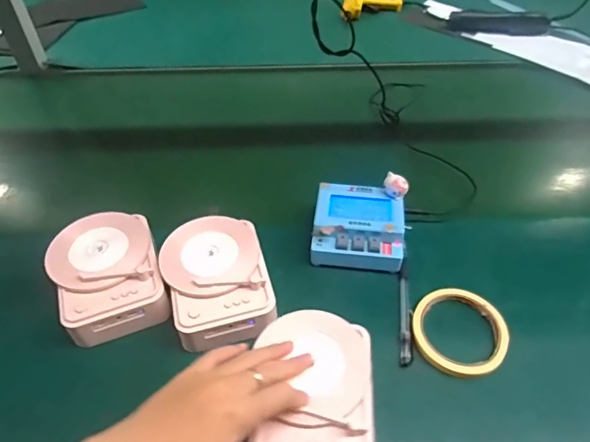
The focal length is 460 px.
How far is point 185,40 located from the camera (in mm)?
980

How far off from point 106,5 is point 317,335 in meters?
0.982

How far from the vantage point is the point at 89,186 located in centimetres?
79.0

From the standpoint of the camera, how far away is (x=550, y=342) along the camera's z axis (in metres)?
0.478

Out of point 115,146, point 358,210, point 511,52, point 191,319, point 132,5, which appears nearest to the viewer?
point 191,319

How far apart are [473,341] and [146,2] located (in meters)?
1.029

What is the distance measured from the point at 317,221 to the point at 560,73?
2.040 feet

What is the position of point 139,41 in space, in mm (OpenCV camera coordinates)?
(-323, -374, 956)

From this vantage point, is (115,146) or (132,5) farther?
(132,5)

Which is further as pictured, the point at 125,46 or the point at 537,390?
the point at 125,46

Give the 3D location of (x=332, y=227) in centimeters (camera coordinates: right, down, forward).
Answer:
(4.2, 0.7, 50.0)

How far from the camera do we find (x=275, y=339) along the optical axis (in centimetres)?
40.9

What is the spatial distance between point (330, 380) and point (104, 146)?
23.47 inches

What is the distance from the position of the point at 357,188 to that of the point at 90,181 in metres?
0.490

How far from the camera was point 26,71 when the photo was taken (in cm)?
84.1

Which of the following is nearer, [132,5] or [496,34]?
[496,34]

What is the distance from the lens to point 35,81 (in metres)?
0.848

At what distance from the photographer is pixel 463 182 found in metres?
0.611

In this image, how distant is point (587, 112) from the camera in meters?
0.794

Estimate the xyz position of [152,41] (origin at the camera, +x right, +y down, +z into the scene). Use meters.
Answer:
(-0.299, -0.377, 0.965)

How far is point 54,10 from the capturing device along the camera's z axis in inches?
39.11

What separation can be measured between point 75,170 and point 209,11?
0.507m

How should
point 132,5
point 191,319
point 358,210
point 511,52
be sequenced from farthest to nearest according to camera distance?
point 132,5
point 511,52
point 358,210
point 191,319
